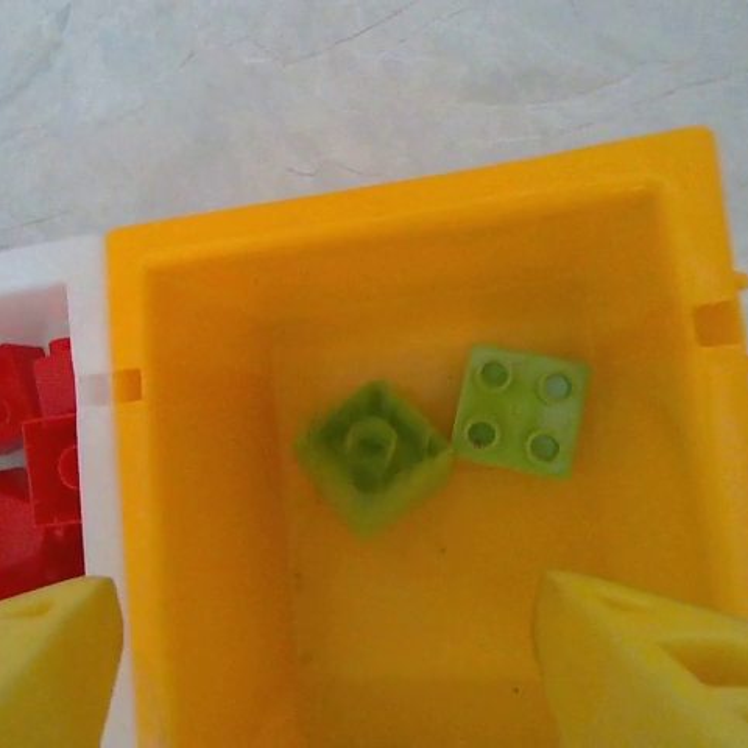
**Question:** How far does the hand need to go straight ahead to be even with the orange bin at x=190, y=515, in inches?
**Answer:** The orange bin at x=190, y=515: 1.7 inches.

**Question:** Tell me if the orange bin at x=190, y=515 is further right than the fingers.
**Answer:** No.

